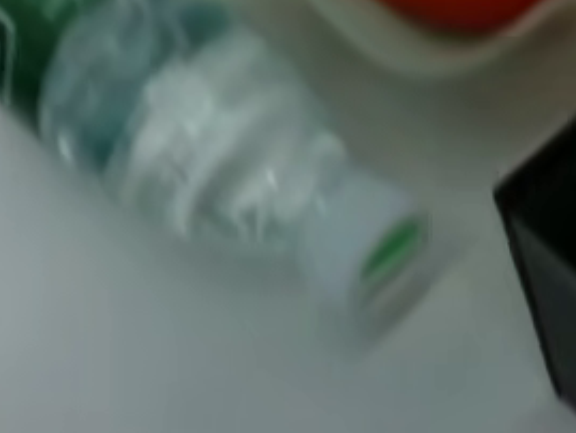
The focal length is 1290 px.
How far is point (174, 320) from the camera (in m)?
0.347
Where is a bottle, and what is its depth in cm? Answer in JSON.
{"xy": [153, 93], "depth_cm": 31.8}
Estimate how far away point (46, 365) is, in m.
0.351
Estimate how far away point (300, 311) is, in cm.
33.8
